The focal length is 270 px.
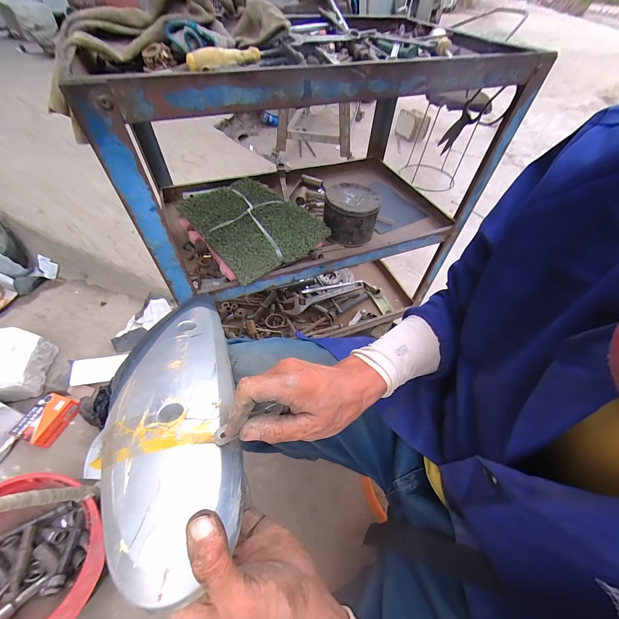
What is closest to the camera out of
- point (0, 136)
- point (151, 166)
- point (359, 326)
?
point (151, 166)

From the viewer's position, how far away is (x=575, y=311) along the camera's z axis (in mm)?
188

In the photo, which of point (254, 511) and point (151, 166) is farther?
point (151, 166)

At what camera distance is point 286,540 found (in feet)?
0.772

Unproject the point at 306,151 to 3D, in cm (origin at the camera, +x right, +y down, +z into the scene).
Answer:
(-1.9, -114.2, 197.8)

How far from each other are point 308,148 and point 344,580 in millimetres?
2205

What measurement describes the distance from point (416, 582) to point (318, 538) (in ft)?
1.230

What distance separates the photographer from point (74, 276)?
1.056 metres

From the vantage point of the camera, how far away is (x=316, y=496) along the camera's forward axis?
0.685 metres

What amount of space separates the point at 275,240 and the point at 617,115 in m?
0.459

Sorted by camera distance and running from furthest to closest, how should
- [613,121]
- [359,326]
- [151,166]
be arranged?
1. [359,326]
2. [151,166]
3. [613,121]

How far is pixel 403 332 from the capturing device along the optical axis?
1.177 feet

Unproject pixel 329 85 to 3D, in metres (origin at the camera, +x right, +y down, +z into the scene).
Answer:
(0.023, -0.265, 0.324)

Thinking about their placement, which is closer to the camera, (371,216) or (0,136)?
(371,216)

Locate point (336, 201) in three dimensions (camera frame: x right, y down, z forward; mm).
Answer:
(60, -239, 609)

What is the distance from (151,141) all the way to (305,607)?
0.803 meters

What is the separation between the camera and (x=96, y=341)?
891 millimetres

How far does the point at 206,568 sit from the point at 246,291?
16.31 inches

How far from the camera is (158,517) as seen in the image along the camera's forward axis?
0.639ft

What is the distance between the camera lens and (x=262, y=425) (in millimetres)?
236

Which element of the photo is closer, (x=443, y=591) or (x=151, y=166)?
(x=443, y=591)

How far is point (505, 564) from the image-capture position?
0.839ft

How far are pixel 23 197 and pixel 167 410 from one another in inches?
51.67
